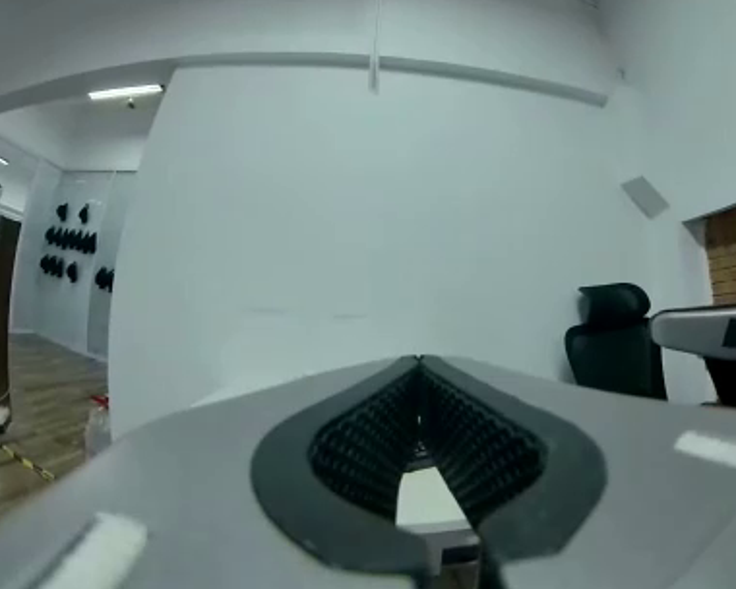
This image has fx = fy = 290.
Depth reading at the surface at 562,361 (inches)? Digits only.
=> 40
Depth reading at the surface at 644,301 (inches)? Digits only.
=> 35
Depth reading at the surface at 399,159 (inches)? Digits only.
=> 41
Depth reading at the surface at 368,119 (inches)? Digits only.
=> 41
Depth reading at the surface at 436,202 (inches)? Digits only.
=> 41
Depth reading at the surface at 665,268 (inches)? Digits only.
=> 37
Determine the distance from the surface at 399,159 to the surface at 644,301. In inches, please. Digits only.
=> 46
